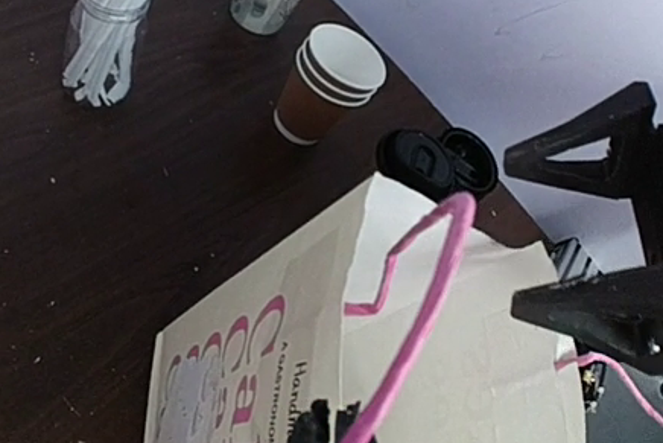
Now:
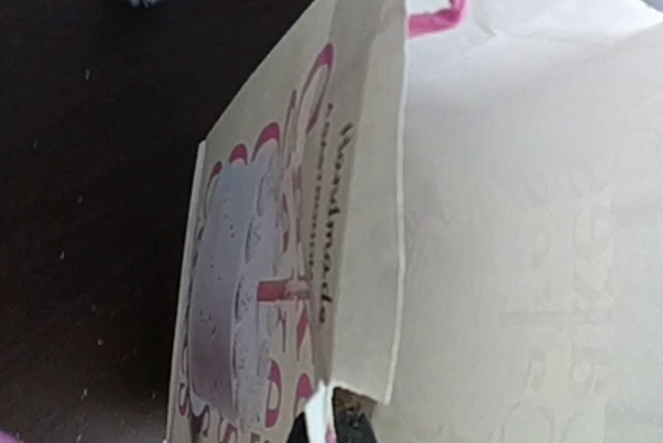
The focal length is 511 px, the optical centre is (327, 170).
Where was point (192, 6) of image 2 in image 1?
[154, 102]
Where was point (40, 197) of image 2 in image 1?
[13, 303]
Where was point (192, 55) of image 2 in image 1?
[157, 150]
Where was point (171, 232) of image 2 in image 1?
[146, 329]
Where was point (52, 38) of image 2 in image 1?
[17, 147]
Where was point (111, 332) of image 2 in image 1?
[92, 432]
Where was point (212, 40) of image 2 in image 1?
[176, 133]
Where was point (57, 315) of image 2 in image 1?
[36, 418]
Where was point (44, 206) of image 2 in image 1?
[18, 311]
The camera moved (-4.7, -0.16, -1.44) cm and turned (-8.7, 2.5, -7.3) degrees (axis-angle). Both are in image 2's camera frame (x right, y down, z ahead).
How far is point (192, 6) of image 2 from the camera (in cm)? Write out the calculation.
Same point in image 1: (154, 102)
Lens distortion: too large to triangulate
Estimated depth ≈ 49.6 cm
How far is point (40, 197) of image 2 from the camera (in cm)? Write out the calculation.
Same point in image 1: (13, 303)
Lens distortion: too large to triangulate
Estimated depth ≈ 35.1 cm
